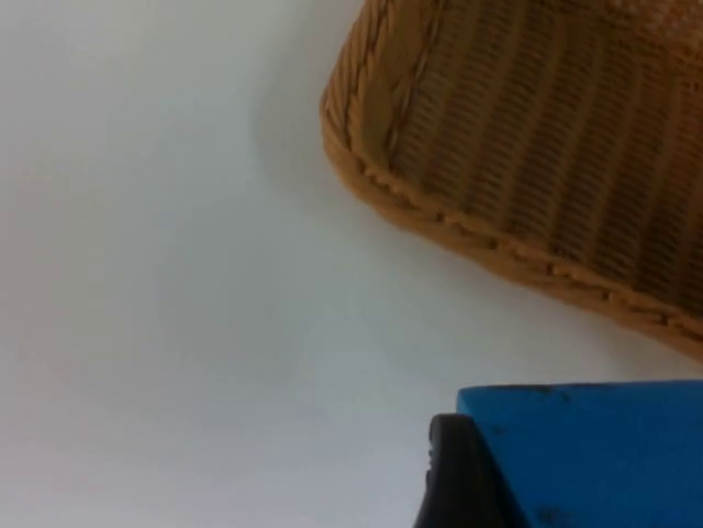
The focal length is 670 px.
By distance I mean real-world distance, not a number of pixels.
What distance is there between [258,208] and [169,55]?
0.085 metres

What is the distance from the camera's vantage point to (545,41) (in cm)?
35.3

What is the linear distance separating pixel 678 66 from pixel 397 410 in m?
0.241

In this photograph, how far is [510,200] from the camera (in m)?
0.329

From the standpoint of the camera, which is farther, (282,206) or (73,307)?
(282,206)

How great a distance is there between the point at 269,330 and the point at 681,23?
0.263 m

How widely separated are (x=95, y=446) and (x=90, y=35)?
18.7 centimetres

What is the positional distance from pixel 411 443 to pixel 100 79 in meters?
0.220

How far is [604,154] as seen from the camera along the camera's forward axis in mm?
347

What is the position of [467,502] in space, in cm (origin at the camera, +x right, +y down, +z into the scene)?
(1.4, 2.9, 8.8)

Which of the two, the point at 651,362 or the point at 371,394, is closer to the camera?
the point at 371,394

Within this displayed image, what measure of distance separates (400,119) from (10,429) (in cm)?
21.8

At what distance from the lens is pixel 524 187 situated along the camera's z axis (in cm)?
33.2

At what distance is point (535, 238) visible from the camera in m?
0.328

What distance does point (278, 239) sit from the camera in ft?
1.031

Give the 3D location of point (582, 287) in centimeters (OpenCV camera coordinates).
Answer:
(8.9, 0.4, 26.7)

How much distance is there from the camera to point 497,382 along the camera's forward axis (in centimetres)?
32.1

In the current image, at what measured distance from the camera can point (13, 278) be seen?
11.32 inches

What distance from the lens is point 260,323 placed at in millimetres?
304

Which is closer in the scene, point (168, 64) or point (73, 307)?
point (73, 307)

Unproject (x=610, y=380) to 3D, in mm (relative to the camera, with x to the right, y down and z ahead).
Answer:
(124, 51, 332)

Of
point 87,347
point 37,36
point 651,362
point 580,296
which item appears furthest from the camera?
point 651,362

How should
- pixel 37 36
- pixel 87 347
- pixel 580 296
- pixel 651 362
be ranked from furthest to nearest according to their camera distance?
pixel 651 362, pixel 37 36, pixel 87 347, pixel 580 296
